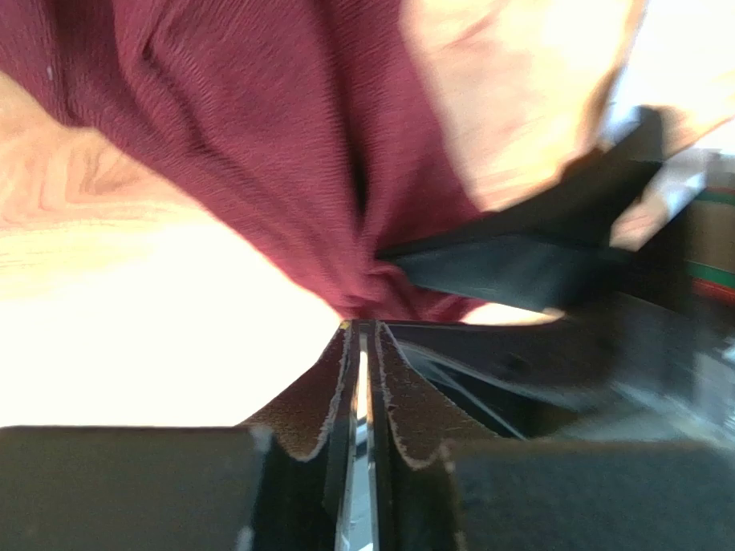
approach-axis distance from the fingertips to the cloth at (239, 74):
54 millimetres
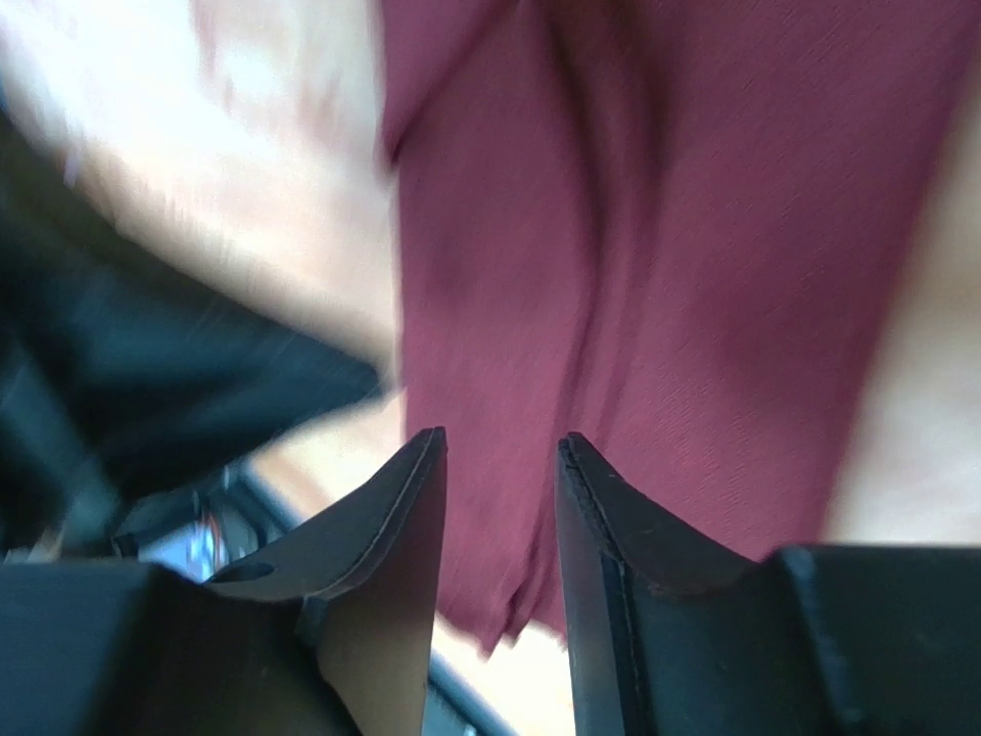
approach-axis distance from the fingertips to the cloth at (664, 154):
71 millimetres
